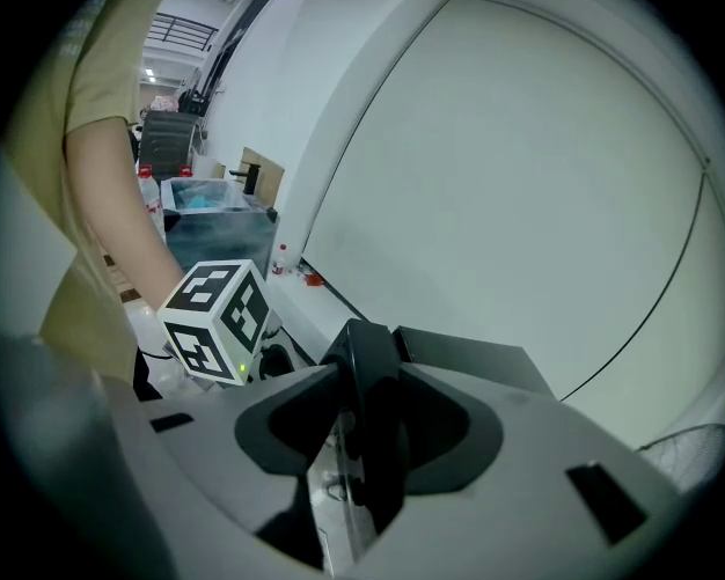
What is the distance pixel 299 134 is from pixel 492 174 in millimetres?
865

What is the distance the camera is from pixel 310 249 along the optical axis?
107.8 cm

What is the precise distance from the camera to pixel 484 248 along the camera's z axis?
0.593 m

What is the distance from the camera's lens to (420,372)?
0.317ft

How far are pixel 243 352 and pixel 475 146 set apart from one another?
0.884 meters

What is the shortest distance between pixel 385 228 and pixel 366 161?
1.156ft

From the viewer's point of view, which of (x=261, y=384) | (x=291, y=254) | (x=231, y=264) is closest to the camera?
(x=261, y=384)

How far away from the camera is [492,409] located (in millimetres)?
52

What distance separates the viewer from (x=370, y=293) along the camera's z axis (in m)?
0.938

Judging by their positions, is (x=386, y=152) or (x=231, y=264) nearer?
(x=231, y=264)

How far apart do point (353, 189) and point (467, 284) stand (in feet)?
2.315

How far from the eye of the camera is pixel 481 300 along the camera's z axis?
65.1 cm

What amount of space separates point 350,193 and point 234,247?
0.631 metres

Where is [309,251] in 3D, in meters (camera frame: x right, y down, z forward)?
(-0.340, -0.245, 1.090)

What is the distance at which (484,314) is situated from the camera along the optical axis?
0.656 meters

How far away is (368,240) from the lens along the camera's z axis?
85.4cm

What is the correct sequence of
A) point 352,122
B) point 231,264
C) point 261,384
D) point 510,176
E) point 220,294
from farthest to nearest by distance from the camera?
point 352,122 > point 510,176 > point 231,264 > point 220,294 > point 261,384

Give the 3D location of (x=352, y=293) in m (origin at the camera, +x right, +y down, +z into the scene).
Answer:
(-0.056, 0.020, 1.001)

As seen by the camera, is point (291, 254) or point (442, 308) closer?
point (442, 308)

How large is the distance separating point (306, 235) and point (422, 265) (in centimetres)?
73.2

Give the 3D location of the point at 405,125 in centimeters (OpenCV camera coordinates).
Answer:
(18.9, -73.1, 58.5)

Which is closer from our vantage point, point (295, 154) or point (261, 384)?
point (261, 384)

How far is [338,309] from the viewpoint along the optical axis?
1129 mm
